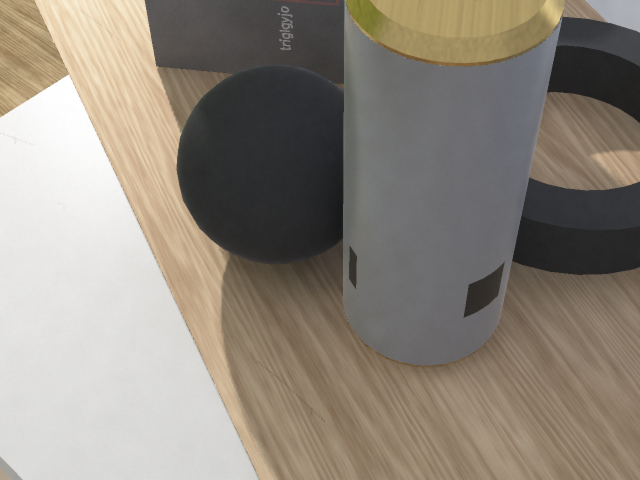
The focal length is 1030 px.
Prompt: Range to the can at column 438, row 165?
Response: 25.9 centimetres.

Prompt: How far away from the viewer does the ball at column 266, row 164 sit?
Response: 31.4 centimetres.

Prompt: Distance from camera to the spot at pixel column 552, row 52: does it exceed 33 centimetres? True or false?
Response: False.

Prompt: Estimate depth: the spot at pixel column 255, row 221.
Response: 32.2 centimetres.

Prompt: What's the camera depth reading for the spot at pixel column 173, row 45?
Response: 42.0 centimetres.

